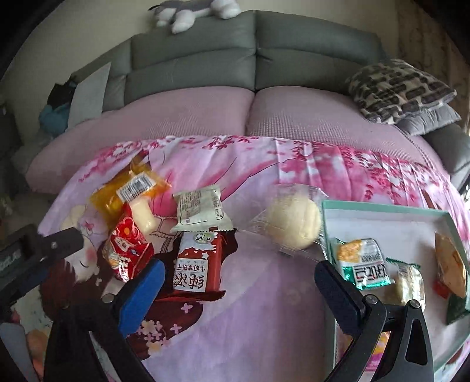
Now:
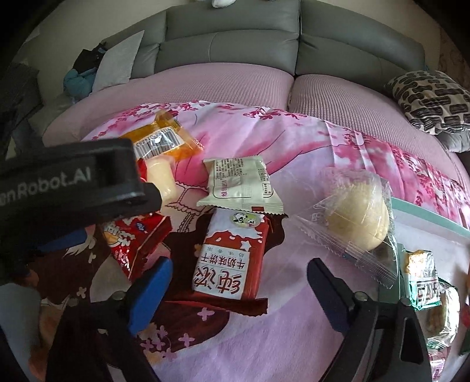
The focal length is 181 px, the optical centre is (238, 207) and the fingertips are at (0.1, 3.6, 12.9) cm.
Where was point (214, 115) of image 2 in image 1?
[179, 152]
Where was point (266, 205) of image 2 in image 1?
[219, 225]
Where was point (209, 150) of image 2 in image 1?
[176, 186]
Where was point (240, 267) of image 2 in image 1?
[202, 271]
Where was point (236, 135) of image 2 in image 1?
[196, 168]
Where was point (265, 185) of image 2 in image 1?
[217, 210]
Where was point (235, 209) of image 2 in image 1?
[197, 231]
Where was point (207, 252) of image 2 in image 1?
[180, 263]
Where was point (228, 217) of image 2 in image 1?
[192, 238]
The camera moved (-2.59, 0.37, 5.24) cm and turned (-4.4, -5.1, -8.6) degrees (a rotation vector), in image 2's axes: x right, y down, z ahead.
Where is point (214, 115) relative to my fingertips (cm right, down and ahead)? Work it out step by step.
Match in image 1: (179, 152)
Lens distortion: too large to triangulate
Depth by eye ≈ 24.8 cm
Right of the camera ≈ -3.5 cm
Down from the camera ≈ -13.9 cm
Offset = (right, down, depth) - fingertips = (-3.5, -13.9, 24.8) - (0.1, 3.6, 12.9) = (-3.6, -17.5, 11.9) cm
Between the fingers? no
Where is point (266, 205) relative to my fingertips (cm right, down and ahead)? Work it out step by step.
Match in image 1: (219, 225)
Lens distortion: small
Corrected for the turn = (219, 225) rotated by (4.4, 5.1, 8.6) degrees = (234, 209)
Disparity in x = 234 - 266 = -32 px
Pixels from centre = 234 - 238 = -4 px
Depth = (focal length × move right - pixels from centre × move ahead) / disparity = (181 × (-2.59) - (-4) × 5.24) / (-32) = (-468.79 - (-20.96)) / (-32) = -447.83 / (-32) = 14.0 cm
Right of the camera = (x - centre x) × depth / focal length = (266 - 238) × 14.0 / 181 = 2.2 cm
Down from the camera = (y - centre y) × depth / focal length = (205 - 207) × 14.0 / 181 = -0.2 cm
Offset = (right, down, depth) - fingertips = (2.2, -0.2, 14.0) - (0.1, 3.6, 12.9) = (2.1, -3.8, 1.1) cm
Between the fingers? no
